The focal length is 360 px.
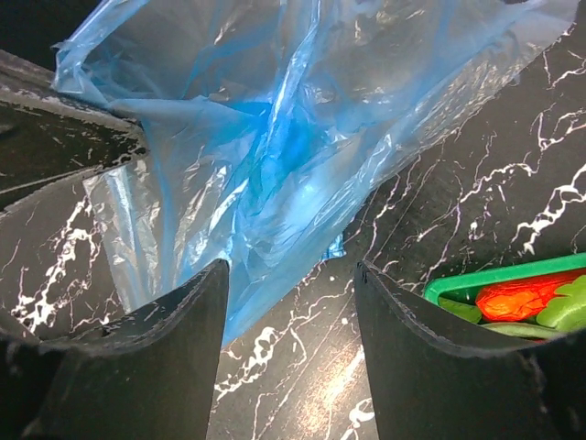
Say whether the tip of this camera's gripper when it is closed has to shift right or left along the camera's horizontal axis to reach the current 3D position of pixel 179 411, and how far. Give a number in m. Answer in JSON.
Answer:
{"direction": "left", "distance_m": 0.026}

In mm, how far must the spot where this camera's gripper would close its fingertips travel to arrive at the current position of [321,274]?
266

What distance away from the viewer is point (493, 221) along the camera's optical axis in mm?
378

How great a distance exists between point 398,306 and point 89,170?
0.337 ft

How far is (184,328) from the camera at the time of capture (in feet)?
0.291

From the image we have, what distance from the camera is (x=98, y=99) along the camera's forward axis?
10.6 centimetres

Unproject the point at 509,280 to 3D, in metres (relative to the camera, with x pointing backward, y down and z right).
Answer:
(-0.329, 0.053, 0.197)

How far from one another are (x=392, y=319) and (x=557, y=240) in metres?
0.362

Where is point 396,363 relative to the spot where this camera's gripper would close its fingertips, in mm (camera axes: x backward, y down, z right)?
(58, 16, 27)

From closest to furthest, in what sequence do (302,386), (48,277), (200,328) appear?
(200,328)
(302,386)
(48,277)

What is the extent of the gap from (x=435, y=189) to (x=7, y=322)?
593 mm

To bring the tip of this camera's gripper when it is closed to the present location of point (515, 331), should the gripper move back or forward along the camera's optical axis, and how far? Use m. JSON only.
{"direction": "forward", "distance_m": 0.162}

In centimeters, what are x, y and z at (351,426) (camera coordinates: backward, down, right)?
(-38.8, 22.1, 5.9)

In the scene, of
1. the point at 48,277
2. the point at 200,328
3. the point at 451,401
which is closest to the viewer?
the point at 451,401

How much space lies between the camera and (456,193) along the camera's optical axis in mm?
389

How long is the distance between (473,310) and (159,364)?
0.342 meters

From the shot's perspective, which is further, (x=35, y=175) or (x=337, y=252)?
(x=337, y=252)

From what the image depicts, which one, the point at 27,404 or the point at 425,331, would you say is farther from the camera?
the point at 425,331

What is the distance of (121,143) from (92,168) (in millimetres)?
12

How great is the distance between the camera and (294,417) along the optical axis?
1.319 ft

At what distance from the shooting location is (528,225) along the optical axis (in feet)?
1.214

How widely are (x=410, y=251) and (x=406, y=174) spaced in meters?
0.086

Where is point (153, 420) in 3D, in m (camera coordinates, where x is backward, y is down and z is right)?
(-0.072, 0.040, -0.029)

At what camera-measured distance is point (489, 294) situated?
12.91 inches

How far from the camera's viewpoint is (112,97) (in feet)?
0.362

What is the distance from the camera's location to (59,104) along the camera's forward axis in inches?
3.73

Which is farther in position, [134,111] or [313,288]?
[313,288]
